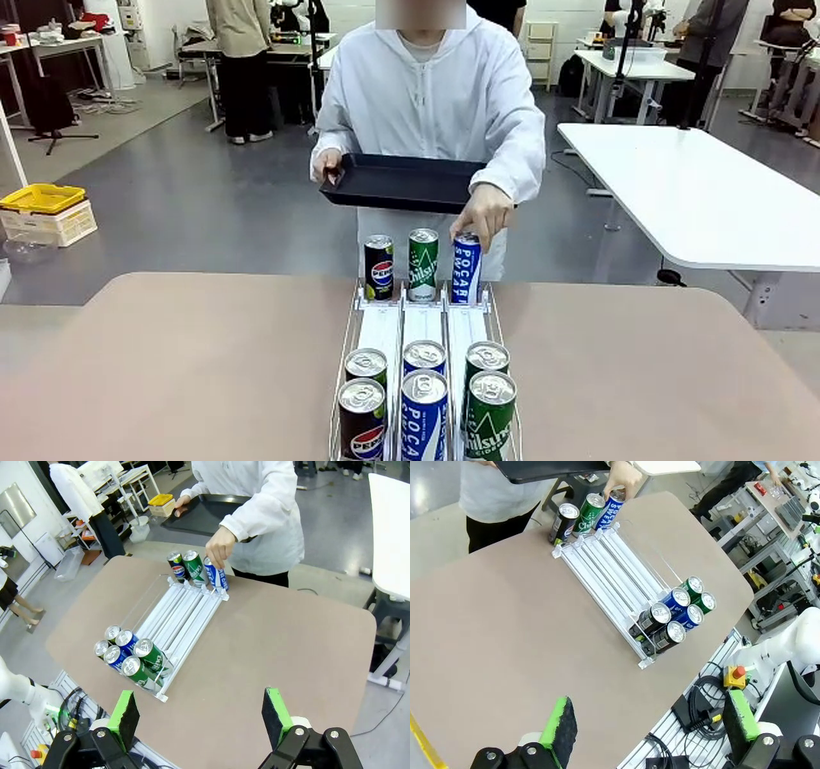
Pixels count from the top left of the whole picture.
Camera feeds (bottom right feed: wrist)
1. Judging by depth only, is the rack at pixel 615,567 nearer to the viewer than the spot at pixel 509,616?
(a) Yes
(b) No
(b) No
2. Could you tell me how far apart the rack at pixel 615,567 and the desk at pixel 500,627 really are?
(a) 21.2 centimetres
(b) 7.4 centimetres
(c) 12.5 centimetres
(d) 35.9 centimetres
(d) 35.9 centimetres
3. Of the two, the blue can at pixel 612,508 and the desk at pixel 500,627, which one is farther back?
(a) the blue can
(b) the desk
(a) the blue can
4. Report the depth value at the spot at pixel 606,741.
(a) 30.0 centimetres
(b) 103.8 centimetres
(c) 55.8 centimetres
(c) 55.8 centimetres
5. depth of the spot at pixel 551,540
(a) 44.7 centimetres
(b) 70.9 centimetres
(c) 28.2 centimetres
(b) 70.9 centimetres
